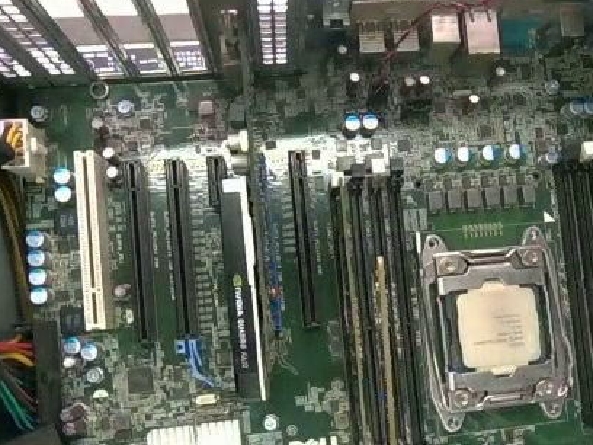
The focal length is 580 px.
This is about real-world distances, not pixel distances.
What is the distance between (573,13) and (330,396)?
0.769 ft

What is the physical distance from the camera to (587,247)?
29.6cm

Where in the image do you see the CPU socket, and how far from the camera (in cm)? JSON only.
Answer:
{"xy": [497, 326], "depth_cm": 28.4}

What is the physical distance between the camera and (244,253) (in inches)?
8.93

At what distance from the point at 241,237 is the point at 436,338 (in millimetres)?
123

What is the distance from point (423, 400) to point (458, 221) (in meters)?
0.096

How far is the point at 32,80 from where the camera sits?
299 mm

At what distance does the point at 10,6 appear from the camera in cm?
23.4

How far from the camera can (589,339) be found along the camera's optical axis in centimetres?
29.0

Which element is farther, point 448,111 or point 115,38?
point 448,111

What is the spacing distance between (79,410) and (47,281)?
64 mm

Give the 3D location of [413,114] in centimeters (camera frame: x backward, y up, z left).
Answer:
(-30.7, 5.8, -6.3)

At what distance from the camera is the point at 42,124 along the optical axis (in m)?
0.305

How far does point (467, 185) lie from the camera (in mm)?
301

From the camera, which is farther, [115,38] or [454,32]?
[454,32]

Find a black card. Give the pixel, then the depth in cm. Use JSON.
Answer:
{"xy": [241, 274], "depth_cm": 22.5}

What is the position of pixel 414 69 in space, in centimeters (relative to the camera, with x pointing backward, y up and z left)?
(-31.1, 8.2, -6.4)

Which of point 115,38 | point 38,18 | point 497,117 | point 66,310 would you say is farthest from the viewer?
point 497,117

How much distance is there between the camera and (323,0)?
0.913 ft
